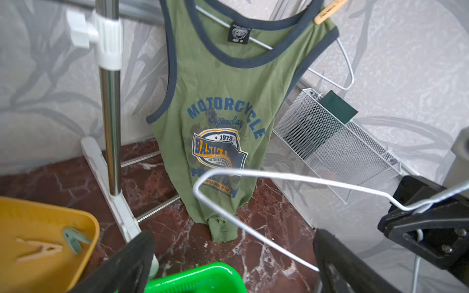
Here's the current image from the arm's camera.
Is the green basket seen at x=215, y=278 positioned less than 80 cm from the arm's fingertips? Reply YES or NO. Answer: YES.
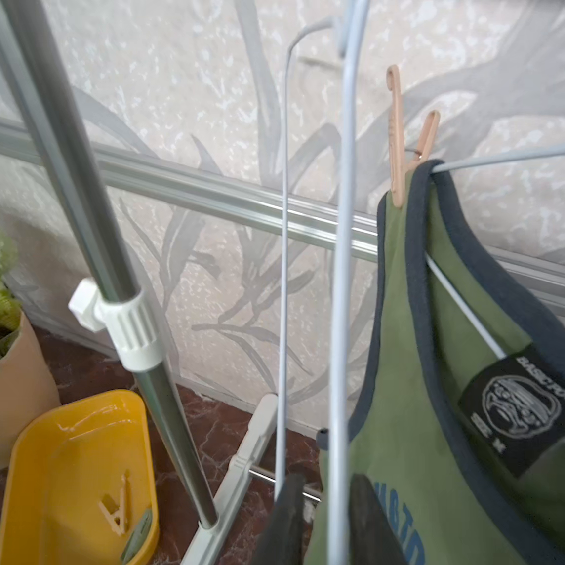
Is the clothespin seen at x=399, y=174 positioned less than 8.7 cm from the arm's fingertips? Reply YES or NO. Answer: NO.
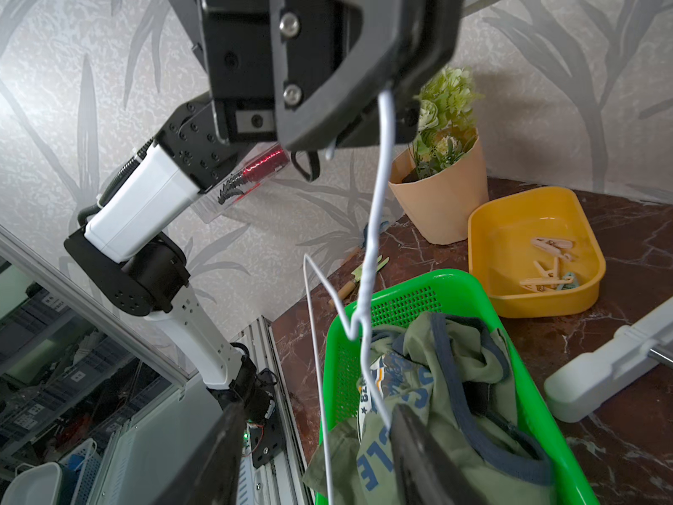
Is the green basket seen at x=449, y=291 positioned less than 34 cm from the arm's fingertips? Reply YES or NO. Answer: NO.
